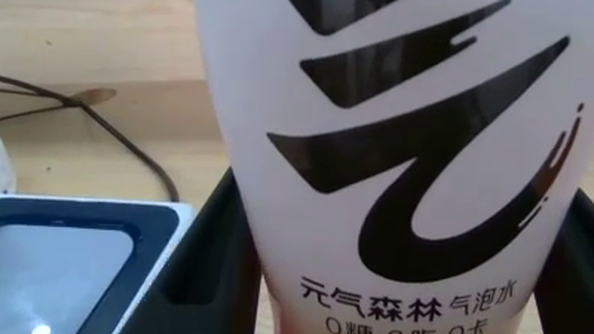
Question: which of pixel (5, 2) and pixel (74, 186) does the camera see from farther away
Answer: pixel (5, 2)

Question: Let me check the distance from pixel (227, 3) to pixel (447, 3). [mm]
Answer: 28 mm

Question: Compute the norm of the vector from pixel (5, 2) to pixel (321, 128). [mm]
Answer: 569 mm

Question: Work out whether pixel (28, 46) or pixel (447, 3) is the more distant one.
Answer: pixel (28, 46)

Question: distance camera pixel (432, 211)
[mm]
Answer: 69 mm

Question: Give an estimate of the distance between pixel (432, 211) and pixel (28, 46). [mm]
Answer: 582 mm

Question: Depth of pixel (321, 128) from the viewer? [mm]
Answer: 66 mm

